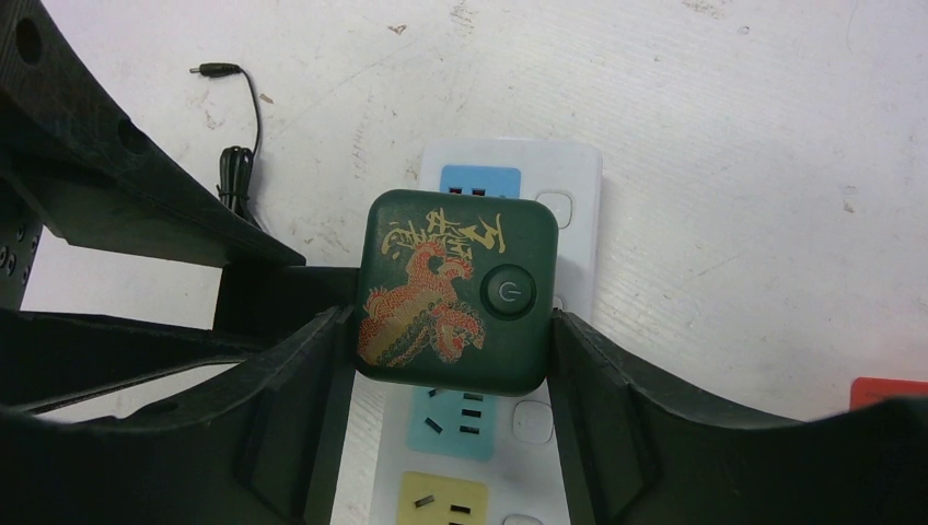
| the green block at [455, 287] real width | 2.1 in |
